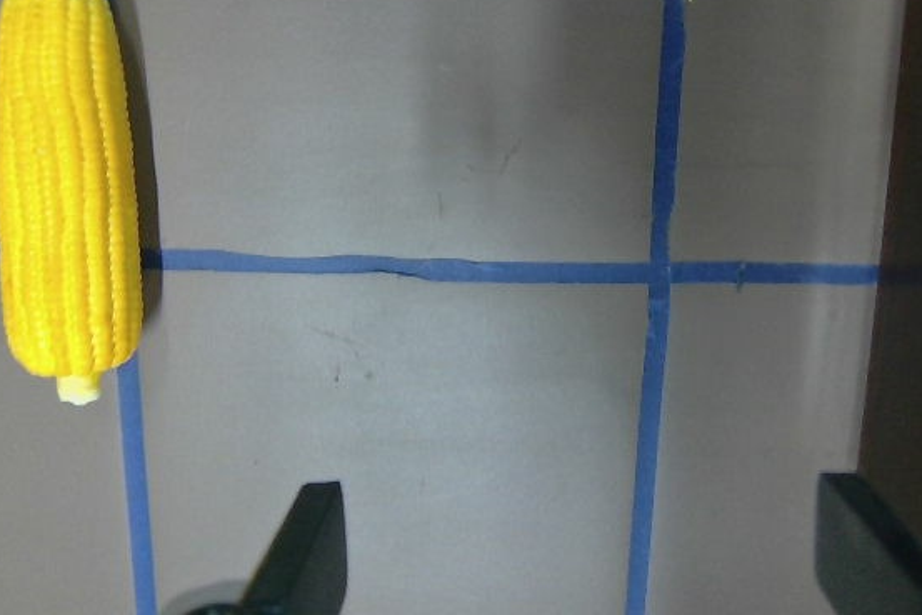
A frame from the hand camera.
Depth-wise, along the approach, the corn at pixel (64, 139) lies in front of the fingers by 144 millimeters.
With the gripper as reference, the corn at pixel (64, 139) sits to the left.
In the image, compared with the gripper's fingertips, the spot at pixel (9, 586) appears lower.
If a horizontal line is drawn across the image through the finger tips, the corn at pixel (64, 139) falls above it.
